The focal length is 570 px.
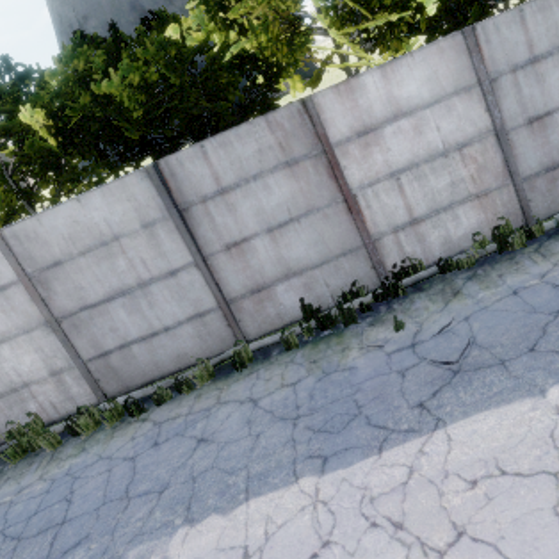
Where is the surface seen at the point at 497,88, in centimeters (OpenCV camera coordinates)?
(373, -328, 911)

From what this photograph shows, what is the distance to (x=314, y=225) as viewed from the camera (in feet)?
33.5

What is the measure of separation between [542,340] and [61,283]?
8077mm

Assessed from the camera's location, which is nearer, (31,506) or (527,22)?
(527,22)

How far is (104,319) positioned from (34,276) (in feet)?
4.56

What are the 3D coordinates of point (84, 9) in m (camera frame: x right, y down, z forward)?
(-23.16, -32.66, 68.99)

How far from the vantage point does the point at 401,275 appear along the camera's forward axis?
1030 cm

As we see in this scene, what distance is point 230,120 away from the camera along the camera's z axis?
12.4m

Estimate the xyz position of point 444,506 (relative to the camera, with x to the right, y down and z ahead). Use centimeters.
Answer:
(166, 223, 573)

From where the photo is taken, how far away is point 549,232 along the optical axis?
9528mm

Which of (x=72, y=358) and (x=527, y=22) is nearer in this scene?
(x=527, y=22)

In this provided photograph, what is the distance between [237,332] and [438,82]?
5.78 metres

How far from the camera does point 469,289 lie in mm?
9098

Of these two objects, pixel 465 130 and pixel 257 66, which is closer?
pixel 465 130

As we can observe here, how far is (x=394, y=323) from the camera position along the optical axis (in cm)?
876

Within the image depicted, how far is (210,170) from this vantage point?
9976mm

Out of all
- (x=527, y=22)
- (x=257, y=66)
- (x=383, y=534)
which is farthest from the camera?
(x=257, y=66)

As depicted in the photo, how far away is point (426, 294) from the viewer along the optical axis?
378 inches

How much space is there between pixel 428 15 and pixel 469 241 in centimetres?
601

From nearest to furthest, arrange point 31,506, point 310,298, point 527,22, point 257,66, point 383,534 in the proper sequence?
point 383,534 → point 527,22 → point 31,506 → point 310,298 → point 257,66

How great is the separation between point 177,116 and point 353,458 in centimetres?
765

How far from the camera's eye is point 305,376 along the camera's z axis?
9.09 meters

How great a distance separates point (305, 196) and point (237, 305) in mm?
2407
